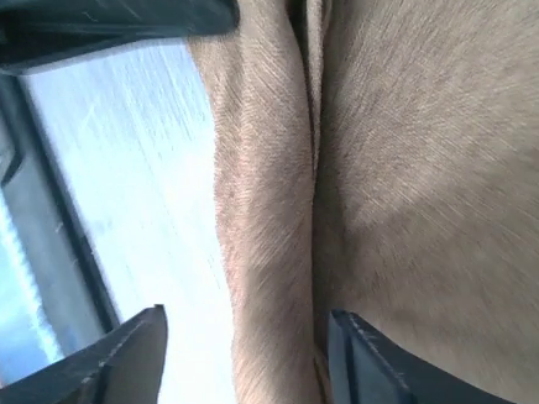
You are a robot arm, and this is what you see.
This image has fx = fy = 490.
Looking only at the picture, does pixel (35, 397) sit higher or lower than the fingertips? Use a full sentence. Pixel (35, 397) is lower in the picture.
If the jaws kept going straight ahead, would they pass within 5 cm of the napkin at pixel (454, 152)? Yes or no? no
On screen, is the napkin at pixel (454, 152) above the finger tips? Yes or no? Yes.
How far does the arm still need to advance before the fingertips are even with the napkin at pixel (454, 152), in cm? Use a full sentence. Projected onto the approach axis, the distance from the fingertips to the napkin at pixel (454, 152) comes to 2.0 cm.
